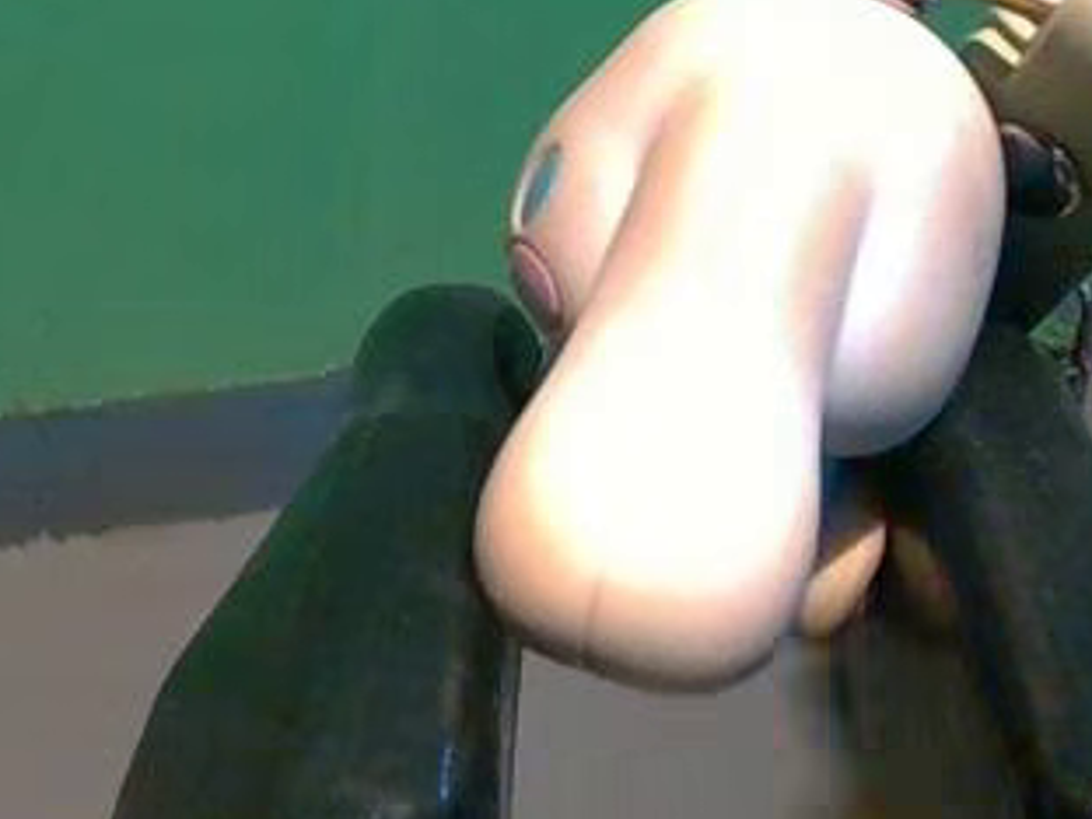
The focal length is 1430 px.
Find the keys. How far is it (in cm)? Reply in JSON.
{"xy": [743, 299], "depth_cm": 6.8}
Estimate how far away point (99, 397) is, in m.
0.320
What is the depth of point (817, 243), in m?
0.069
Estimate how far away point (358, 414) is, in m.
0.082
